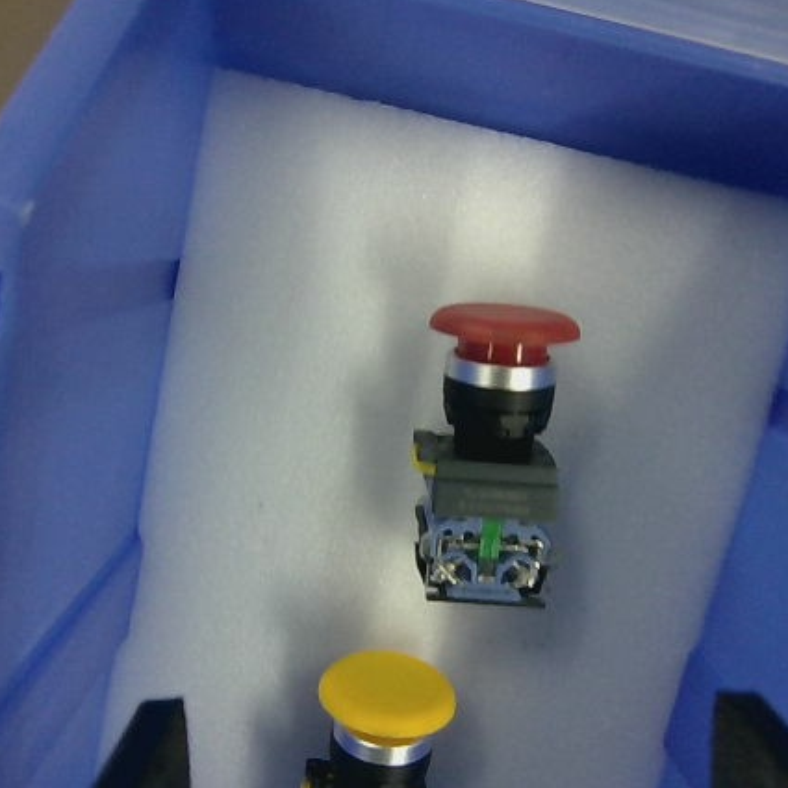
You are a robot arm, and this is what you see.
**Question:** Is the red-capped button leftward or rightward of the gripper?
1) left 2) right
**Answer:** 2) right

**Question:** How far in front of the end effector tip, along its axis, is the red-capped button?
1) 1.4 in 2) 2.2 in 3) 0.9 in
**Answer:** 2) 2.2 in

